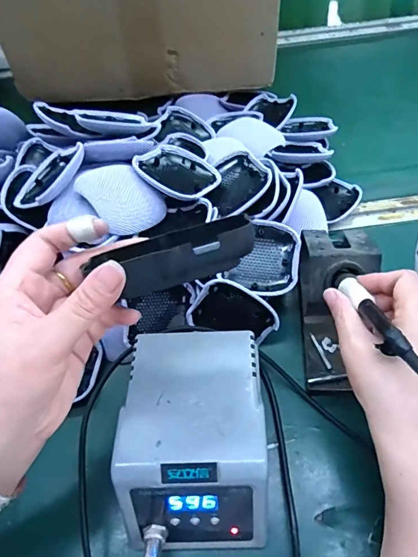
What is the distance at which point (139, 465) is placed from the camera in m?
0.286

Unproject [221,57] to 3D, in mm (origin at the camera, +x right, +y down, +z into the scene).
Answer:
(20, -327, 638)

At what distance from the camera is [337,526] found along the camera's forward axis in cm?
33.1

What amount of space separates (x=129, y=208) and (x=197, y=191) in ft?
0.245

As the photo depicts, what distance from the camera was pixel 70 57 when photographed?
2.202 ft

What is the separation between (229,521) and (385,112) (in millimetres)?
647

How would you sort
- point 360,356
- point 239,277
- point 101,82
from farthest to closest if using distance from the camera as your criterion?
point 101,82
point 239,277
point 360,356

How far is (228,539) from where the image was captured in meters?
0.315

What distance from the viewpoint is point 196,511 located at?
0.300m

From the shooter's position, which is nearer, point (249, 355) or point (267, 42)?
point (249, 355)

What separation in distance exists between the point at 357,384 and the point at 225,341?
0.374ft

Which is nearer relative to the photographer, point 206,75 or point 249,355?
point 249,355

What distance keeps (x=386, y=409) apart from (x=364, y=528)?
126 mm

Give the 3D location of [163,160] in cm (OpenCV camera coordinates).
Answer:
(-4.9, -12.7, 45.9)

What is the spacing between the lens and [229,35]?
0.620 meters

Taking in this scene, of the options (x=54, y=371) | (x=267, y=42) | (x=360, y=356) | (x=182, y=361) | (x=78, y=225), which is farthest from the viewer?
(x=267, y=42)

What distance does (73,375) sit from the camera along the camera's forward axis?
0.273 metres

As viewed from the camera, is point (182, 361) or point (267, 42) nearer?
point (182, 361)

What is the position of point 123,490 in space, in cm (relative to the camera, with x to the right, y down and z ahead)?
(-6.2, 15.3, 28.6)

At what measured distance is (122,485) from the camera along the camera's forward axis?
0.935ft

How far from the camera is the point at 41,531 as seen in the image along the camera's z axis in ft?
1.141

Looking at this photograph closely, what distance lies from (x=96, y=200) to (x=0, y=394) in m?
0.229

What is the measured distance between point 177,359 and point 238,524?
0.457ft
